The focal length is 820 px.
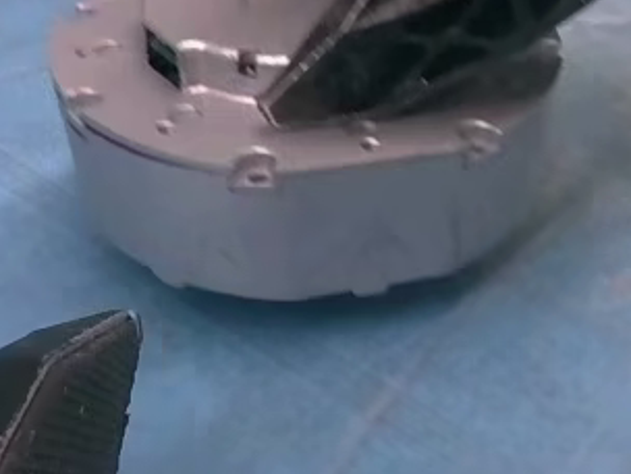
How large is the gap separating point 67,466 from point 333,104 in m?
0.066

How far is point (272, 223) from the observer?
12.1cm

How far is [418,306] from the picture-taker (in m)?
0.144

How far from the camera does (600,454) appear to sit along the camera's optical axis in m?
0.118

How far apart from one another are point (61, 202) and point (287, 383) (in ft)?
0.240

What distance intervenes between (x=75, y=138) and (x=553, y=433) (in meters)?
0.087

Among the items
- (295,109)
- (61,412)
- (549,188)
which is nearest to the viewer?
(61,412)

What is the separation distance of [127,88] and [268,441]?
0.197 feet

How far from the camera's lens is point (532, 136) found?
0.130 m

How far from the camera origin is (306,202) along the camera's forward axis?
0.391 ft

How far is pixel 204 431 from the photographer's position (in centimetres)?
12.3

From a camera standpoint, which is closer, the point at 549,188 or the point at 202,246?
the point at 202,246

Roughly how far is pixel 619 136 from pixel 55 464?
157 millimetres

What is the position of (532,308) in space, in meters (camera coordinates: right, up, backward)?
(0.038, -0.013, -0.143)

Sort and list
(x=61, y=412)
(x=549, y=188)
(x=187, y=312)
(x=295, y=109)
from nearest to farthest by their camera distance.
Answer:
(x=61, y=412) < (x=295, y=109) < (x=187, y=312) < (x=549, y=188)

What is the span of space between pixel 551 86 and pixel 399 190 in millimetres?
32

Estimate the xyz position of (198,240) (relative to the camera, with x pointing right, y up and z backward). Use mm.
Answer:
(-18, -1, -126)

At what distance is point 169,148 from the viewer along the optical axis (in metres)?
0.119

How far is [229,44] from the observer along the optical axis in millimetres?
130

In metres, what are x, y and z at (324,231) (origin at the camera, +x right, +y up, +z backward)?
(0.001, 0.001, -0.123)

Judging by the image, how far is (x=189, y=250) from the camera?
0.128 metres

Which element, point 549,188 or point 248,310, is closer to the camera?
point 248,310

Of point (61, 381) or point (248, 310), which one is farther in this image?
point (248, 310)
